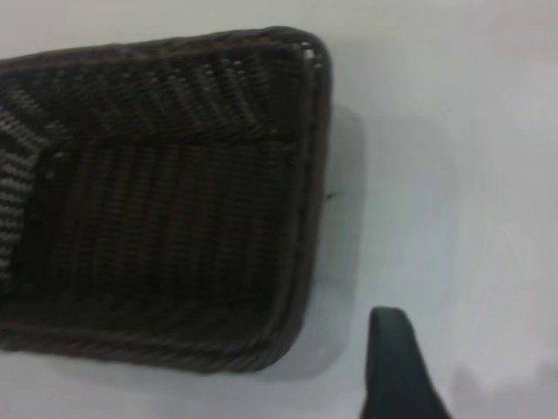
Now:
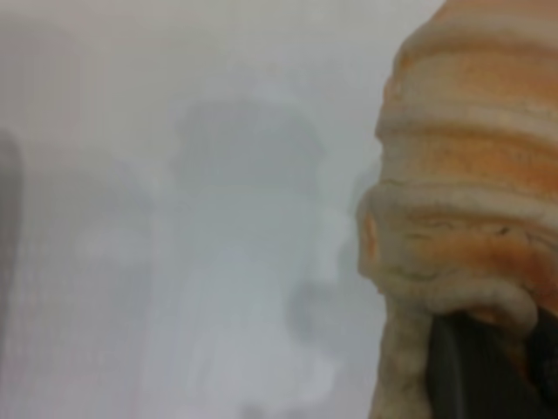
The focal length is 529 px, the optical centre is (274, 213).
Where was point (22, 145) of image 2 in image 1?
[361, 126]
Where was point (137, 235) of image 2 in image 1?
[444, 178]
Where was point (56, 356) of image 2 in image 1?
[393, 257]
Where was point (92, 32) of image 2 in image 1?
[404, 49]
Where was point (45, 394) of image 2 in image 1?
[387, 281]
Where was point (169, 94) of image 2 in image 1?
[462, 83]
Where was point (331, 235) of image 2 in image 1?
out of view
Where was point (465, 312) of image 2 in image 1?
on the gripper
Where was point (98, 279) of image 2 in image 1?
[418, 208]
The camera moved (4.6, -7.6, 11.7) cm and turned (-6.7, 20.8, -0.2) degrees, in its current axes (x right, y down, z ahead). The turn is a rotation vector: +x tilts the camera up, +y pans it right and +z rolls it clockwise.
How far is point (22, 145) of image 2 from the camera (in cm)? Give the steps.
In image 1: (361, 126)
Lens distortion: small
Corrected for the turn = (361, 126) rotated by (6.7, -20.8, 0.2) degrees = (167, 59)
Disparity in x = 167 - 22 = 145 px
Pixels from centre = 167 - 274 = -107 px
Depth = (focal length * move right - pixels from centre * move ahead) / disparity = (529 * 4.6 - (-107) * 11.7) / 145 = (2433.4 - (-1251.9)) / 145 = 3685.3 / 145 = 25.4 cm
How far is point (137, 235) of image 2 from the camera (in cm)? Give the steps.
In image 1: (444, 178)
Lens distortion: small
Corrected for the turn = (444, 178) rotated by (6.7, -20.8, 0.2) degrees = (247, 118)
Disparity in y = 118 - 235 = -117 px
Pixels from centre = 118 - 213 = -95 px
Depth = (focal length * move down - pixels from centre * move ahead) / disparity = (529 * (-7.6) - (-95) * 11.7) / (-117) = (-4020.4 - (-1111.5)) / (-117) = -2908.9 / (-117) = 24.9 cm
